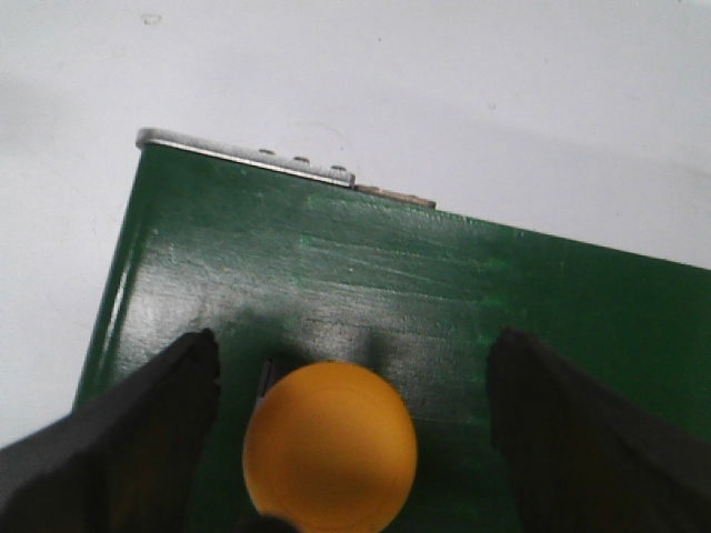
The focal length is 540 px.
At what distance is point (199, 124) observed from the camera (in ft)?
0.896

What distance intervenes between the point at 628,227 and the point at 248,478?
0.252 m

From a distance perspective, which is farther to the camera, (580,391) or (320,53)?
(320,53)

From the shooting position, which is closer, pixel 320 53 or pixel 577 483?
pixel 577 483

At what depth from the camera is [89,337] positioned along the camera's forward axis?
0.814ft

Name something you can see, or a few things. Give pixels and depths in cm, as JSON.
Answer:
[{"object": "green belt", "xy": [446, 288], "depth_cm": 20.8}]

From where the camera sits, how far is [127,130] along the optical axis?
26.6 cm

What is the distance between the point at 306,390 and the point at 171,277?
86 mm

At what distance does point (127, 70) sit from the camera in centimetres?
27.1

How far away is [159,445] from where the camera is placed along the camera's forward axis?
92 mm

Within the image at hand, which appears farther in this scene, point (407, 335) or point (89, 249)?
point (89, 249)

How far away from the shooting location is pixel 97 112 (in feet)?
0.870

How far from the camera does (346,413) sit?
12.7 cm

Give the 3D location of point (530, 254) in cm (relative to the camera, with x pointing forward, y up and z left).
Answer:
(21.4, -0.5, -6.8)

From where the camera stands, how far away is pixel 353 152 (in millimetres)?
283

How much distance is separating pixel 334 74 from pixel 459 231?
0.414ft

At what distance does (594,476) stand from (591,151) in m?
0.255

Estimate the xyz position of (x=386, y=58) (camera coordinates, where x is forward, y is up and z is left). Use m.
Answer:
(0.296, 0.099, -0.016)
